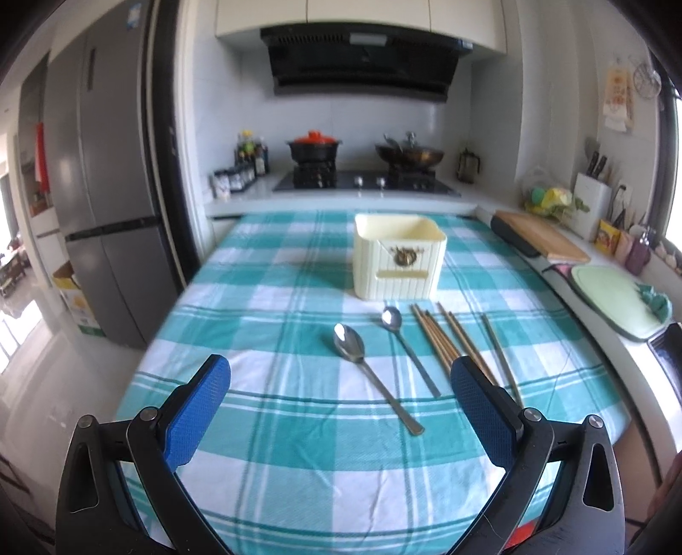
**I need to know: is pixel <200, 223> nearer the camera than pixel <497, 185> is?**
Yes.

**How far from pixel <448, 183> is pixel <497, 185>? (in cm) Tell me briefly.**
Around 25.1 centimeters.

**Camera-to-pixel <354, 441> range? (in cm) Tell me briefly.**
26.3 centimeters from the camera.

**Quick one: pixel <448, 183> or pixel <461, 298>, which is farther out from the camera? Tell me briefly.**
I'd go with pixel <448, 183>.

**Need to know the nearer one: pixel <368, 351> or pixel <194, 226>. Tell me briefly.**
Pretty sure it's pixel <368, 351>.

